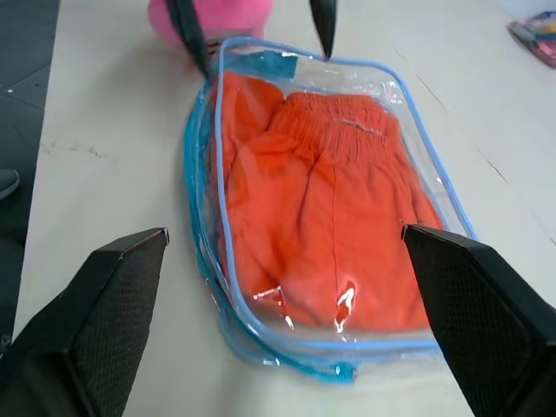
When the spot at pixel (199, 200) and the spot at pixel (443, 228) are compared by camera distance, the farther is the spot at pixel (443, 228).
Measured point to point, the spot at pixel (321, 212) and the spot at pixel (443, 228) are 99 mm apart.
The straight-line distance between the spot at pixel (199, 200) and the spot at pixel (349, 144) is 121 mm.
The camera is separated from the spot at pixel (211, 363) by 169 mm.
